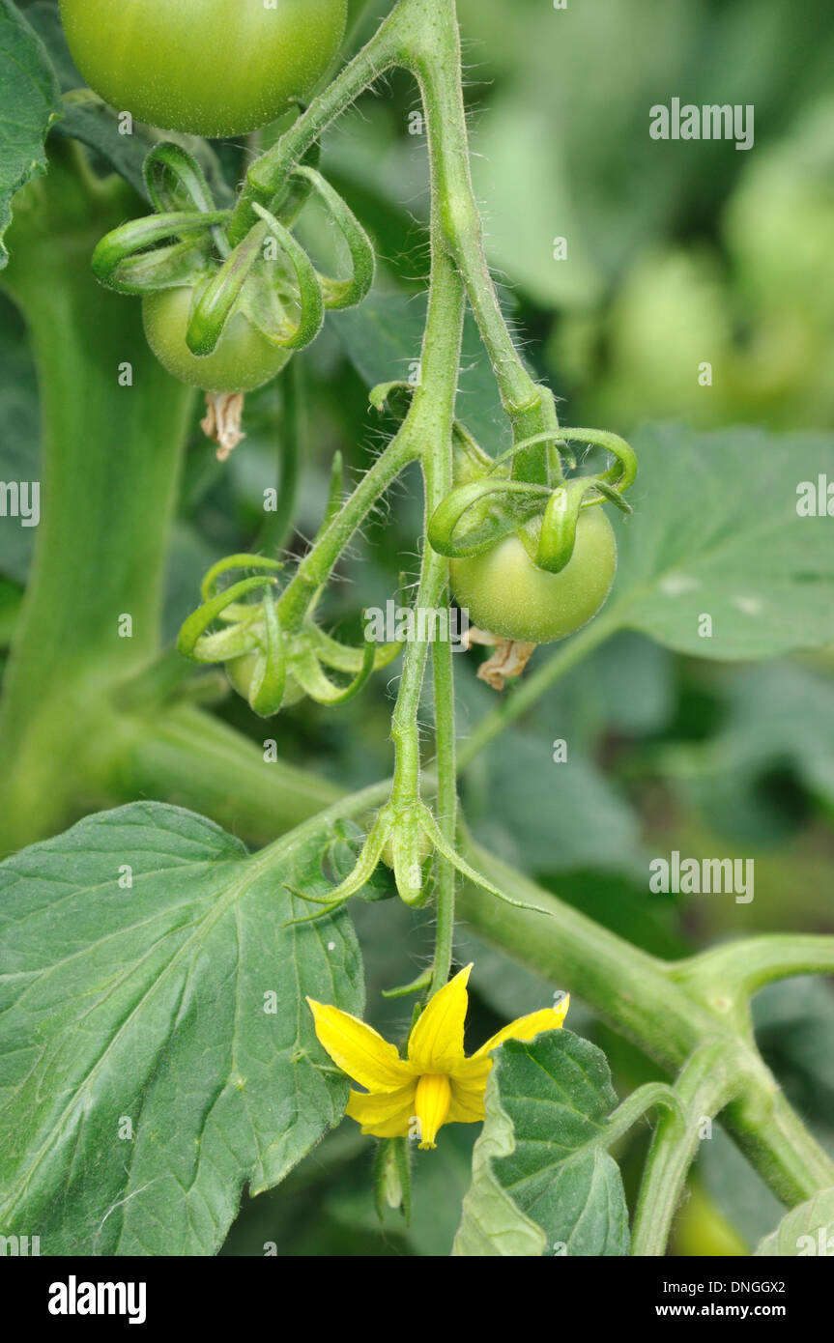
**Estimate the distance from the camera to the yellow flower at [423, 1068]. Measure in millimeters.**
208 mm

**How far is the green tomato at [536, 589] from me, looking through this camera in millimeters?**
195 mm

**Range to the green leaf at [545, 1157] in millimeters?**
211 mm

**Give the 3D distance separating the yellow flower at [423, 1068] and the green tomato at [536, 589]. Measure in millimeters.**
54 mm

**camera to point [53, 763] distance pls
Measure in millimeters.**
276 mm

